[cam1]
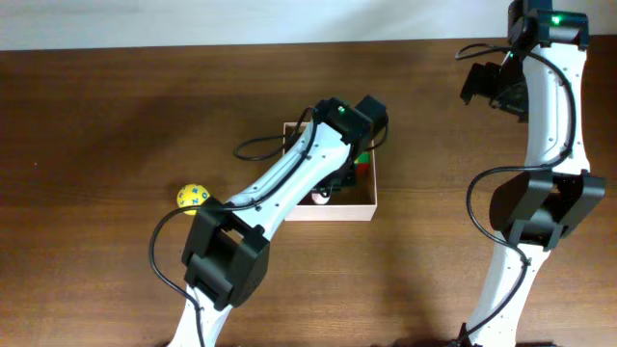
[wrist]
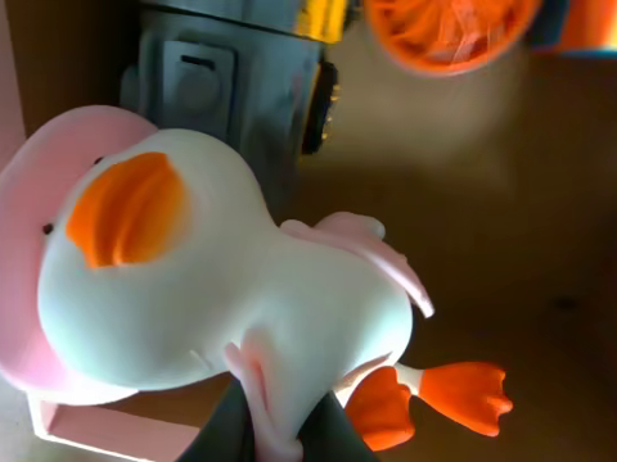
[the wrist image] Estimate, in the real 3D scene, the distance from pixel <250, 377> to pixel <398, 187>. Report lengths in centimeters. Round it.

About 12 cm, straight-line.

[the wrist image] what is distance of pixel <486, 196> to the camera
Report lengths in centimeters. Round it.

Pixel <486, 196> sits about 17 cm away.

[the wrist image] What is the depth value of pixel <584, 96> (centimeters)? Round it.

16 cm, roughly.

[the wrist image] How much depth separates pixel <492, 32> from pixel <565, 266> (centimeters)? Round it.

Around 5 cm, I think.

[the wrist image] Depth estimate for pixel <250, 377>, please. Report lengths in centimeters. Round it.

Looks like 7 cm.

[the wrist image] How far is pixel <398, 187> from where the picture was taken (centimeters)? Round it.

It's about 18 cm away.

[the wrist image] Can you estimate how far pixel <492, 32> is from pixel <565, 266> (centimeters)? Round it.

roughly 10 cm

